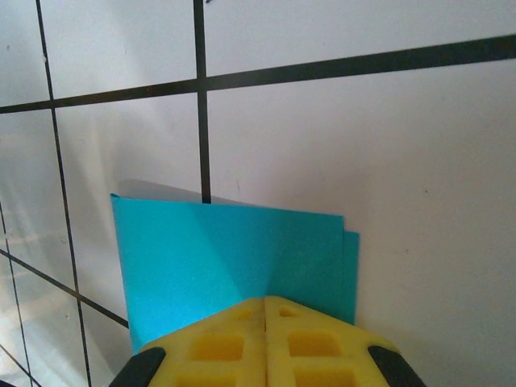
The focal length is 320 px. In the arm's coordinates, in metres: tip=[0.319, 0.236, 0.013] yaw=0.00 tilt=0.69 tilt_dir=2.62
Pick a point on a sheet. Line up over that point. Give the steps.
Sheet: at (226, 258)
Spot straight below the gripper: (268, 311)
Gap right in the image ≈ -0.014 m
Gap up in the image ≈ 0.014 m
Image right, in the arm's axes = (cos(yaw), sin(yaw)) = (cos(0.00), sin(0.00)) = (1.000, 0.000)
Image up, in the arm's axes = (-sin(yaw), cos(yaw)) = (0.000, 1.000)
Move = gap right · image right + gap up · image up = -0.014 · (1.000, 0.000) + 0.014 · (0.000, 1.000) = (-0.014, 0.014) m
New position = tip + move = (0.319, 0.236) + (-0.014, 0.014) = (0.305, 0.250) m
Length of the move = √((-0.014)² + 0.014²) = 0.01980 m
Lined up before the move (within 0.02 m)? 0.01980 < 0.02, so yes
